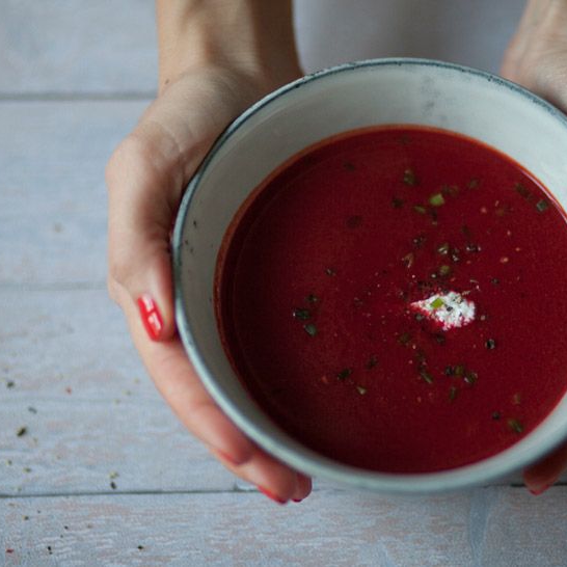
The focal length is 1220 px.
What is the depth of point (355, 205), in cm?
45.6
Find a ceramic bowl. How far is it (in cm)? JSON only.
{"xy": [434, 109], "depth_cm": 46.0}
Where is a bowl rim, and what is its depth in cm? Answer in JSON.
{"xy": [378, 477], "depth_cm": 39.4}
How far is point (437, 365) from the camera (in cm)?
43.2
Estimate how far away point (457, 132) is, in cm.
46.6
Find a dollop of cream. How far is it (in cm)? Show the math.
Pixel: (447, 309)
Opposite edges: (410, 305), (474, 313)
Span in pixels = sqrt((474 - 410)**2 + (313 - 305)**2) = 64 px
True span ~ 2.3 cm
Distance from the camera = focal length * true span / span in pixels = 1220 * 2.3 / 64 = 43.8 cm
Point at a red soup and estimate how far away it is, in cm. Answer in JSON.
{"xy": [403, 300], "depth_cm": 43.9}
